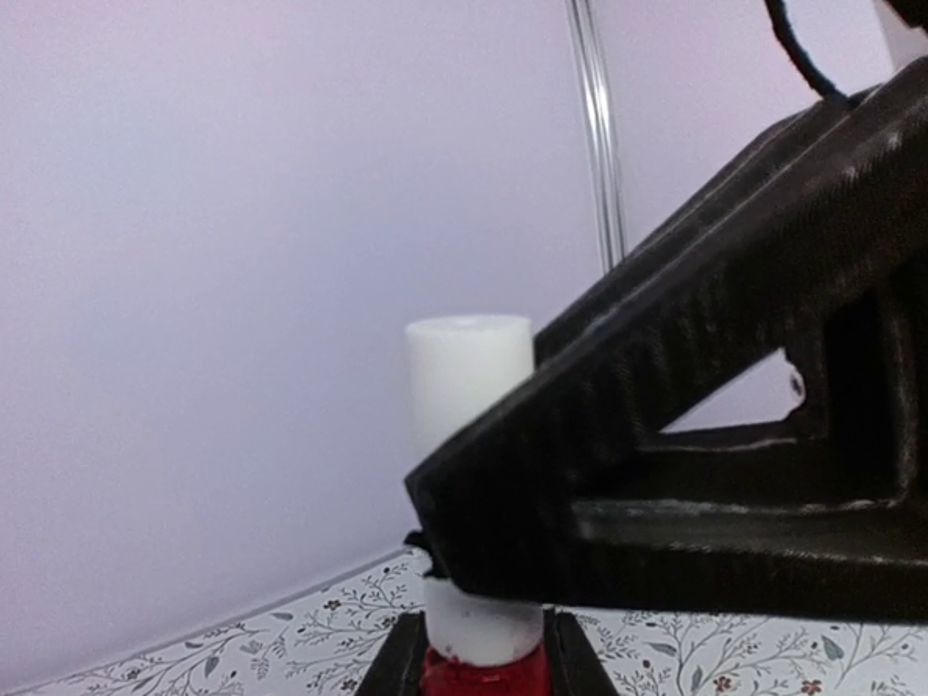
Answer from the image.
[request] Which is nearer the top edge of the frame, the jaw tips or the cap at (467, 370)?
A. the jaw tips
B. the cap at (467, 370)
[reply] B.
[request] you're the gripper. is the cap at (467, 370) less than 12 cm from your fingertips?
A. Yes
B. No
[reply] A.
